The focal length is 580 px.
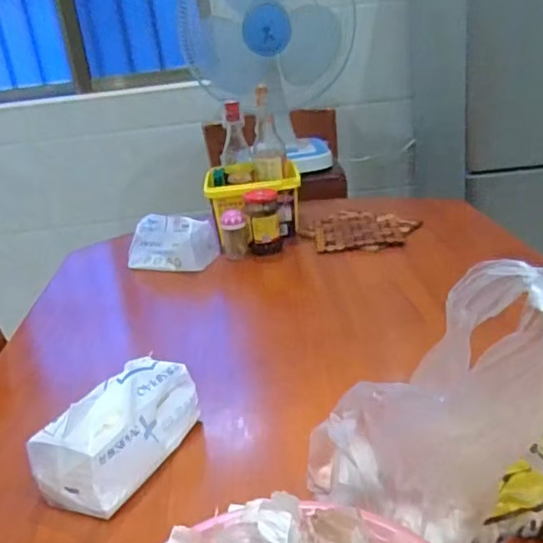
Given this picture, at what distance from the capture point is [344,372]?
0.69m

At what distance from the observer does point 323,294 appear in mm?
927

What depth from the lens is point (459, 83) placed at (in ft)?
6.13

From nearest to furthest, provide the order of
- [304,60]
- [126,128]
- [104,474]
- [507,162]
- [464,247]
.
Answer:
[104,474], [464,247], [304,60], [507,162], [126,128]

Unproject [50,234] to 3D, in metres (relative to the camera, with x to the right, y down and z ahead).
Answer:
(-0.822, -0.138, 2.144)

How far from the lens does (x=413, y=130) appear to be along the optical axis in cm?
197.5

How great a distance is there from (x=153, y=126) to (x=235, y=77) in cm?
49.2

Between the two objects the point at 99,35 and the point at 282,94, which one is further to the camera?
the point at 99,35

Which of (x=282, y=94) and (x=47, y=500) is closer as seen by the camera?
(x=47, y=500)

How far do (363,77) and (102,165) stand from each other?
3.226 ft

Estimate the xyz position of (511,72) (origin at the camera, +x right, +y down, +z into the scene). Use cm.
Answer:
(74.8, -62.1, 180.2)

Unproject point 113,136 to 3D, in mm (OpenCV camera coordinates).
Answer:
(-572, -488, 2093)

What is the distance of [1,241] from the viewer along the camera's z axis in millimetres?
2101

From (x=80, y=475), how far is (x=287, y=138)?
1.23 metres

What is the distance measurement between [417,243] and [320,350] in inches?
15.77

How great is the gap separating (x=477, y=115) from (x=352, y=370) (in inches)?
58.01

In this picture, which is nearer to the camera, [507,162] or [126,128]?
[507,162]

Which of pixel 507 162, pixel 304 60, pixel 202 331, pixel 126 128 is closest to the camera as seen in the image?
pixel 202 331

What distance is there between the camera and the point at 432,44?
6.052 feet

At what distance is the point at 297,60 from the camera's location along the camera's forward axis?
1550 millimetres

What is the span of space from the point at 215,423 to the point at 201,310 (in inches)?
11.66

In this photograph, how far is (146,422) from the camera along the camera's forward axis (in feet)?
1.89

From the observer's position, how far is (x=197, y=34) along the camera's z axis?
1937 mm
